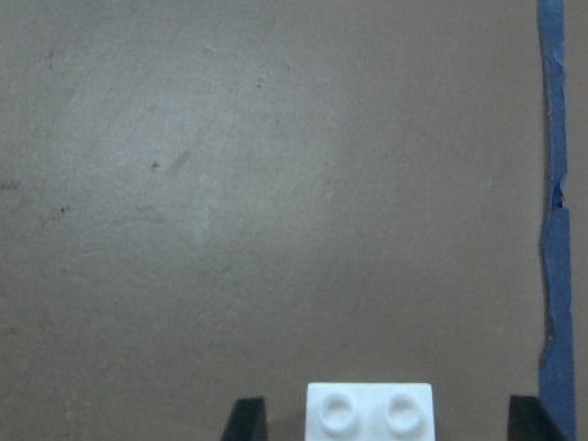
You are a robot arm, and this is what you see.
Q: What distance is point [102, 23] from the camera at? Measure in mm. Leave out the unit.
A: 236
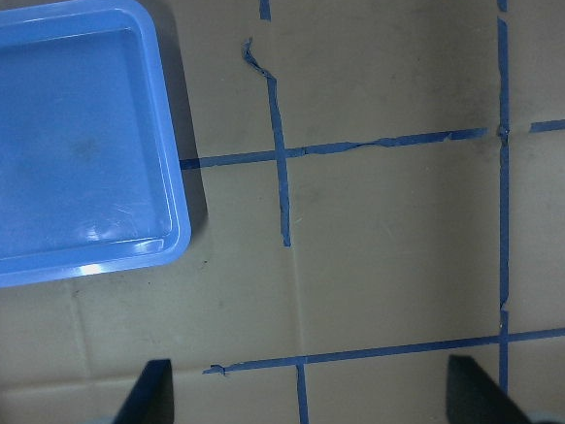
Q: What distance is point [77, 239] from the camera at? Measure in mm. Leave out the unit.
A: 486
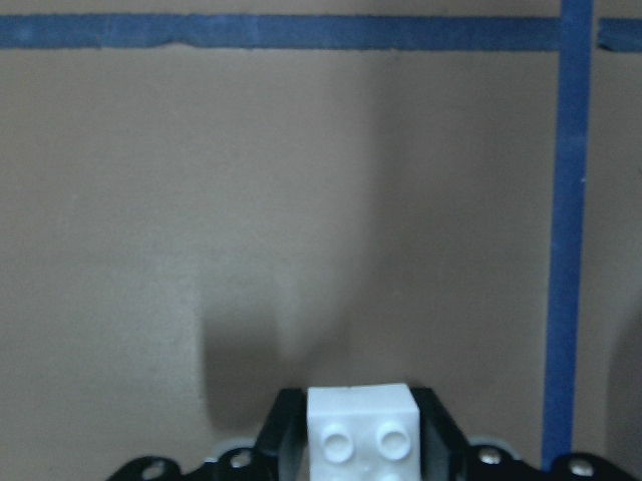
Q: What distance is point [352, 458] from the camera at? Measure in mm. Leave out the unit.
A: 138
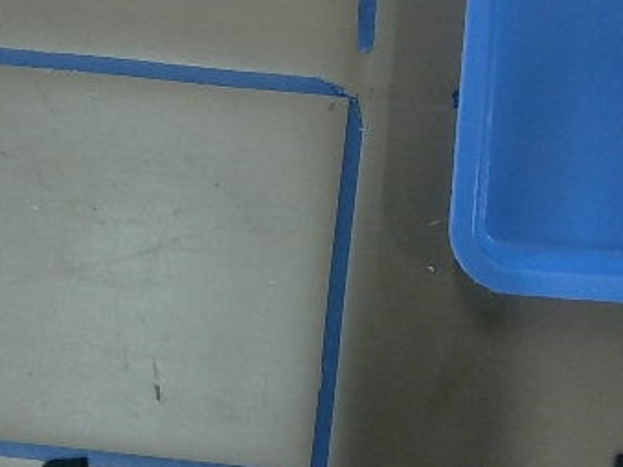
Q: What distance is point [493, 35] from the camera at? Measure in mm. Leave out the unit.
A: 491
